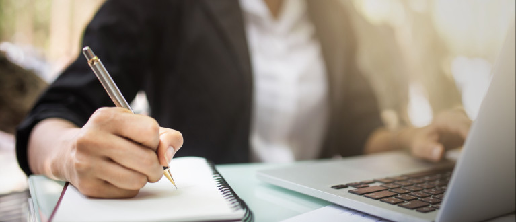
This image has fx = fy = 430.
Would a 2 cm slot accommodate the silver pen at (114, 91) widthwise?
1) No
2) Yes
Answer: 2)
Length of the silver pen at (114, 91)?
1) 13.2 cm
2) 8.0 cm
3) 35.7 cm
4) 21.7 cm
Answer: 1)
